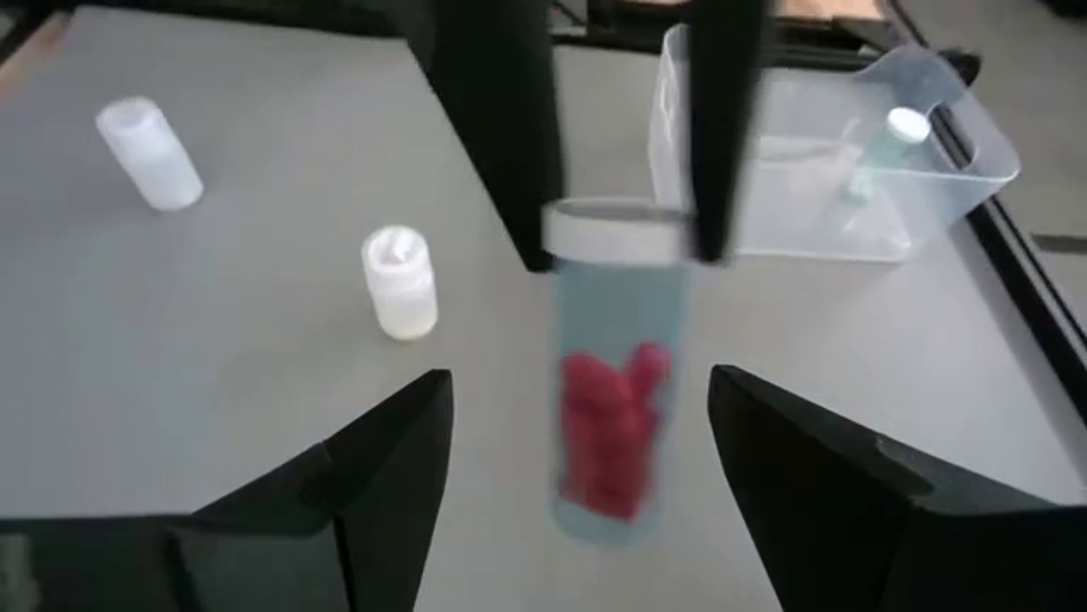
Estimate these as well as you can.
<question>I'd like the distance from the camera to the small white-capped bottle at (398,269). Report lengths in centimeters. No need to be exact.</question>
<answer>About 26 cm.</answer>
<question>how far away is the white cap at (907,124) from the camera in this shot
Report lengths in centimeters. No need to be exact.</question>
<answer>About 35 cm from the camera.</answer>
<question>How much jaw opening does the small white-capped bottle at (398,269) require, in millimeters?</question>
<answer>It measures about 32 mm.</answer>
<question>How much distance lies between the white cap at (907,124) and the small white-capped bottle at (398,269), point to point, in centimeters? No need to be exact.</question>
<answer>I'd say 33 cm.</answer>
